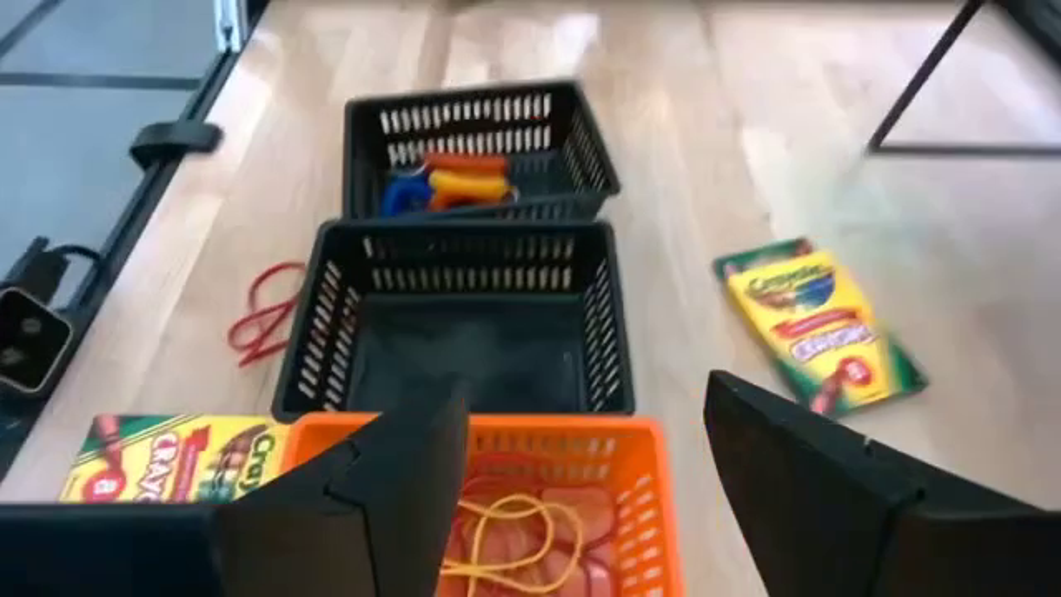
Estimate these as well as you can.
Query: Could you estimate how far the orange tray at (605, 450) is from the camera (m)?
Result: The range from the camera to the orange tray at (605, 450) is 0.232 metres.
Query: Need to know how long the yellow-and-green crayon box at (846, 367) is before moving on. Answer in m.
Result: The longest measurement of the yellow-and-green crayon box at (846, 367) is around 0.112 metres.
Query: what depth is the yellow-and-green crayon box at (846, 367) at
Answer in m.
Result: The camera's distance to the yellow-and-green crayon box at (846, 367) comes out to 0.292 metres.
